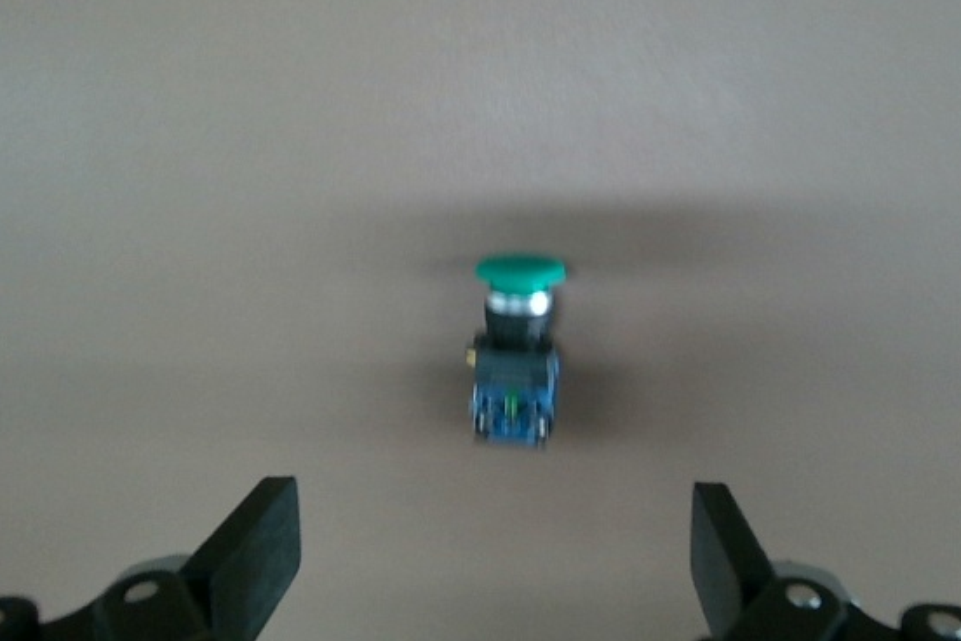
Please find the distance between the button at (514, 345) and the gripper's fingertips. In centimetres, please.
12.5 centimetres.
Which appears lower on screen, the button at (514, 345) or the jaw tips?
The jaw tips.
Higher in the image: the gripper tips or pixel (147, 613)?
The gripper tips.
